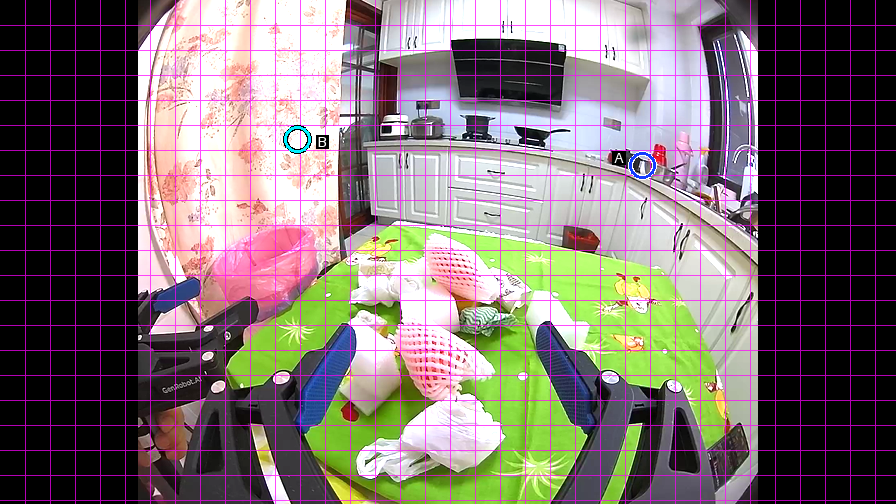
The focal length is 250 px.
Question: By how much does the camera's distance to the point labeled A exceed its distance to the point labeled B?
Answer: By about 644 mm.

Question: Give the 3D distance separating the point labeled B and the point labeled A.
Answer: Approximately 1923 mm.

